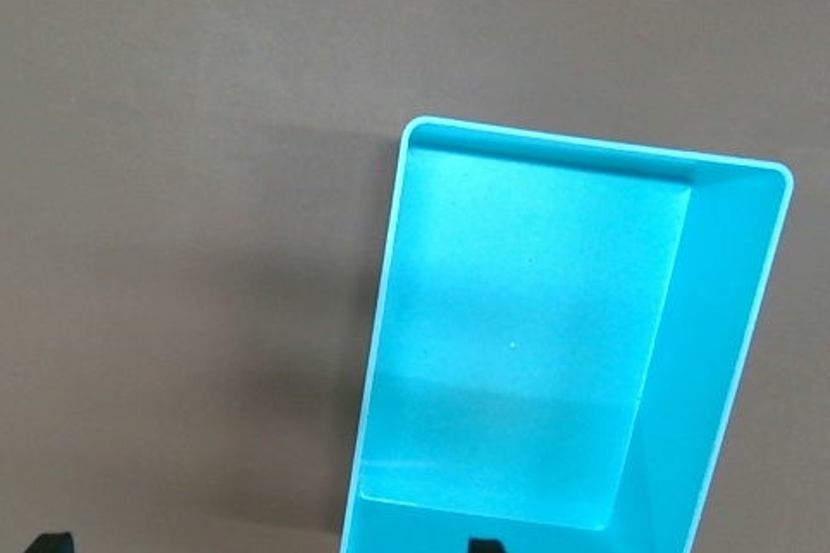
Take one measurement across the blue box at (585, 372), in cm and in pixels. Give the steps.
Physical size ≈ 25.6 cm
Opposite edges: (372, 341), (733, 395)
Apparent size = √((733 - 372)² + (395 - 341)²) = 365 px
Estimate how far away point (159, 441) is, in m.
0.563
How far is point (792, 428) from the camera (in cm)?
54.2
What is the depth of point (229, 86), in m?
0.500
